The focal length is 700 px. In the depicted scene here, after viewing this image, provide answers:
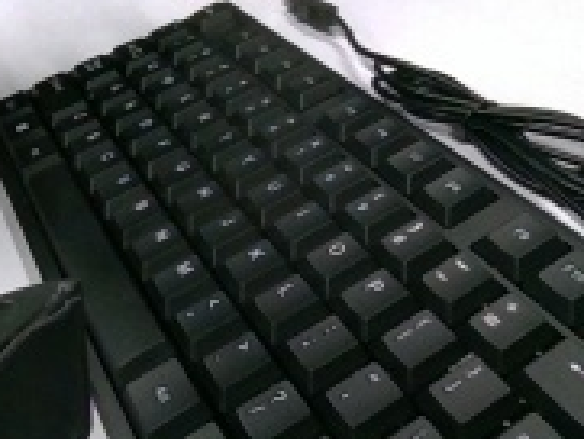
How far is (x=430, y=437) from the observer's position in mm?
145

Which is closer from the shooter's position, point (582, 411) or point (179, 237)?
point (582, 411)

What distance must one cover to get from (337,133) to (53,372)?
0.177 meters

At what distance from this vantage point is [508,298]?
0.548ft

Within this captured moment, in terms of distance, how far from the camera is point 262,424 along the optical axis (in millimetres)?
158

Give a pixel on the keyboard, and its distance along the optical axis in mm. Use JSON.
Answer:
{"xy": [366, 301], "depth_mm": 177}

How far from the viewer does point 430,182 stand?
21.2 centimetres

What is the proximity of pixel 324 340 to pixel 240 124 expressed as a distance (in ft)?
0.370

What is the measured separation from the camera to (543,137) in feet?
0.793

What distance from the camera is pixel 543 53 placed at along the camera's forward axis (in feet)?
0.961

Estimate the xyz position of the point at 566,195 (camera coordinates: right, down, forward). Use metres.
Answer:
(0.085, -0.007, 0.213)

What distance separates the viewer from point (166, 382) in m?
0.174

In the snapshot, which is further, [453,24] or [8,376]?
[453,24]

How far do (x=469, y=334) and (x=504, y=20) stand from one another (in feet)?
0.668

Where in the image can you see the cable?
[511, 127]

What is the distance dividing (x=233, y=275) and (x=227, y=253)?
0.49 inches

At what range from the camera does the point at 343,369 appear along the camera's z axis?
167 mm

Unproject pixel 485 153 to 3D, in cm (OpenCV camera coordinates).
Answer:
(6.8, -2.3, 24.2)

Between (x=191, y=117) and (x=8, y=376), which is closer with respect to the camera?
(x=8, y=376)
